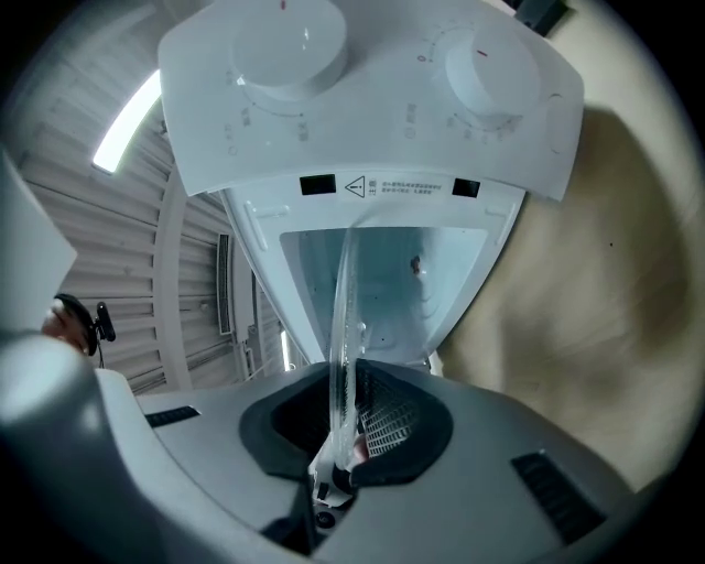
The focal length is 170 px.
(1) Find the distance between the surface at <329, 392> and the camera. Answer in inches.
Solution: Depth: 3.5 in.
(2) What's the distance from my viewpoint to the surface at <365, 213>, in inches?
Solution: 4.2 in from the camera.
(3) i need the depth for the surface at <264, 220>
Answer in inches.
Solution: I'd say 4.2 in.
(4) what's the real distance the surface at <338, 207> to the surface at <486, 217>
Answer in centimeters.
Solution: About 11.7 cm apart.
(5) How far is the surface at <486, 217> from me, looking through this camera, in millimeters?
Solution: The camera is 107 mm from the surface at <486, 217>.
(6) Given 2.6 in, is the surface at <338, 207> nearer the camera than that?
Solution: no
